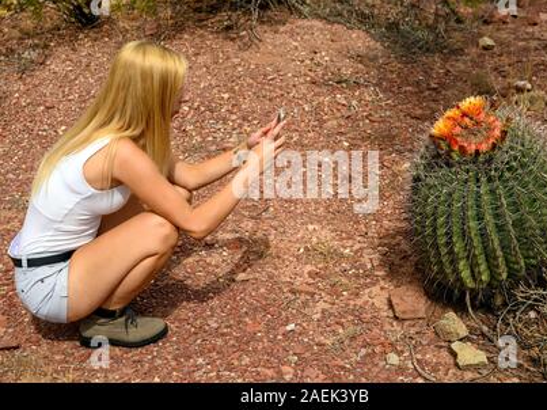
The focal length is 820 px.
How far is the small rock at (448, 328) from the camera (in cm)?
274.0
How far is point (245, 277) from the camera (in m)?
3.113
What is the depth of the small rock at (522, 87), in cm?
425.0
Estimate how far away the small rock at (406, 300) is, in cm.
289.5
